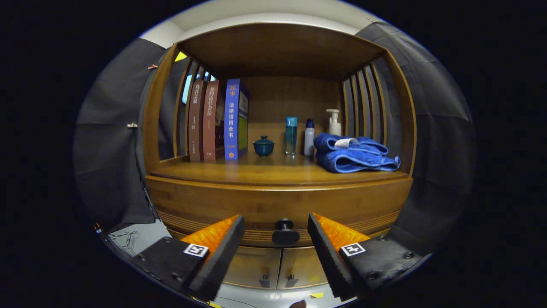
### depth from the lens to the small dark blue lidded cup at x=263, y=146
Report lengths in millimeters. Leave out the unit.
415

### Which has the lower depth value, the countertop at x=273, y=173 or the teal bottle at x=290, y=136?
countertop

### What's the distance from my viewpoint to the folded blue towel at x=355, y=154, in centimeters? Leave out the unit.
23.8

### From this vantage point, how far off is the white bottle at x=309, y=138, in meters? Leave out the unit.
0.446

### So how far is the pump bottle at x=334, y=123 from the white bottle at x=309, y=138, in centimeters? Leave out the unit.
11.0

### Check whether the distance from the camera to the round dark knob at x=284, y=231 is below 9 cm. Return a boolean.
False

